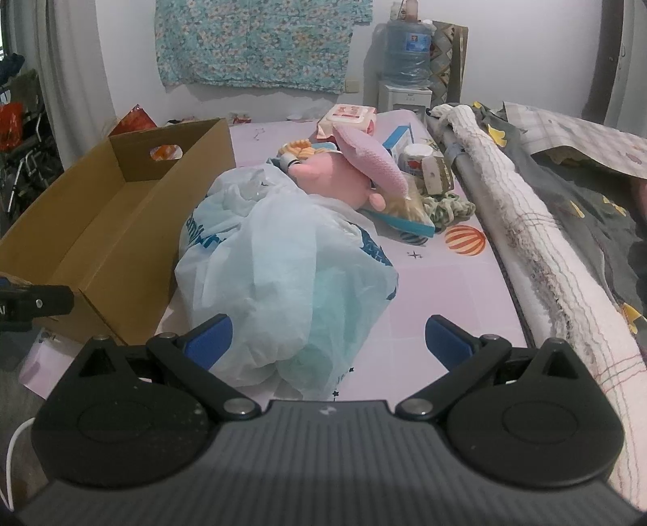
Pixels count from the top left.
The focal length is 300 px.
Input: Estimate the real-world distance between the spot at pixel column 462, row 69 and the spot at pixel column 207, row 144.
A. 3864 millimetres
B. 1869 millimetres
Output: B
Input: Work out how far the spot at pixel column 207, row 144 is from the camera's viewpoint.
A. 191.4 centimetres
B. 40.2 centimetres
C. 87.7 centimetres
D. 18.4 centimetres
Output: B
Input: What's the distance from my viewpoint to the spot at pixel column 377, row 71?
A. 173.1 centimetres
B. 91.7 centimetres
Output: A
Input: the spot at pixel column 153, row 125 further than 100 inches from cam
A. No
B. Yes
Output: A
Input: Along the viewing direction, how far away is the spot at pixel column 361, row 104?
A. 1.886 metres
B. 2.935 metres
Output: A
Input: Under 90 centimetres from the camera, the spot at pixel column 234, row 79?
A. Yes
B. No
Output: B
